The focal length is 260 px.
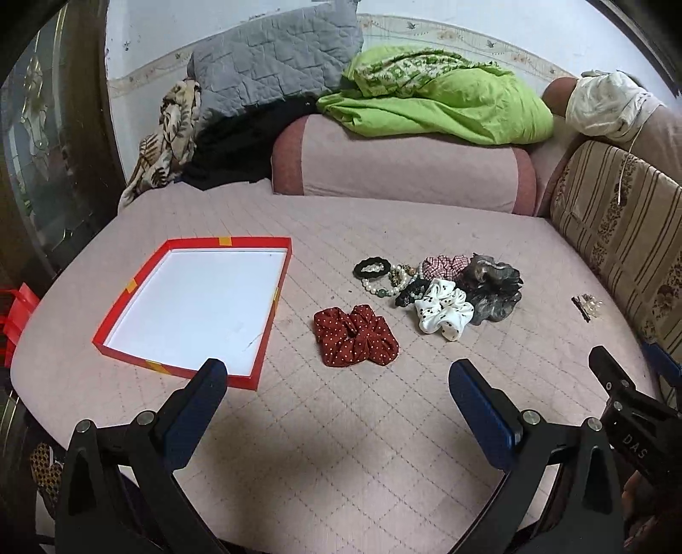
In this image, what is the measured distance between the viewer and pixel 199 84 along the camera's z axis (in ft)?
1.931

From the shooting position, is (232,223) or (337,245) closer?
(337,245)

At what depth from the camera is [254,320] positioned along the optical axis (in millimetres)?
330

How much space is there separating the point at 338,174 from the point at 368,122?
6.31 inches

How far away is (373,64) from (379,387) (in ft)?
2.297

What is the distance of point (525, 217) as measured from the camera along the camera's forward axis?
2.008 feet

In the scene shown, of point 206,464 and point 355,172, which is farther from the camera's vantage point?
point 355,172

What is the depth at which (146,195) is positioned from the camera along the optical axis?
0.682m

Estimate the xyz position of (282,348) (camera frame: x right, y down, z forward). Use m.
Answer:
(-0.068, 0.076, 0.304)

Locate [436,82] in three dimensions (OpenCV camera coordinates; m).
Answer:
(0.254, -0.530, 0.496)

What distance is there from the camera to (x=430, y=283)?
349mm

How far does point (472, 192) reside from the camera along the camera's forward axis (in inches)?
24.72

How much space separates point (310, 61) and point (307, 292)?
2.303 ft

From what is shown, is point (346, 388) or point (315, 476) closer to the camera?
point (315, 476)

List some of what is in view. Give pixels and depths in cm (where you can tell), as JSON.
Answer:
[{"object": "pink bolster", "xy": [405, 170], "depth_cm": 62.2}, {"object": "grey quilted pillow", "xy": [272, 55]}, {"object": "red dotted scrunchie", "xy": [355, 336], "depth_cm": 28.4}, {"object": "shallow red box", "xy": [127, 294], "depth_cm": 32.3}]

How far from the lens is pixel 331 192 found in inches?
26.57

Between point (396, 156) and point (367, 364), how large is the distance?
54.2 cm

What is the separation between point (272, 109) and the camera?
0.640 m
